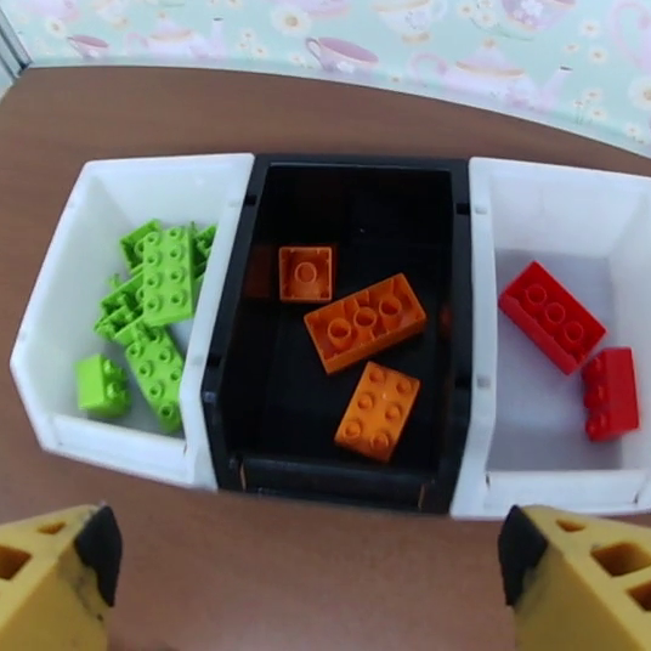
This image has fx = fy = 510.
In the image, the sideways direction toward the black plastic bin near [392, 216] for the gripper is right.
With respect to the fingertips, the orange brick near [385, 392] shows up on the right side of the frame.
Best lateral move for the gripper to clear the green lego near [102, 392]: right.
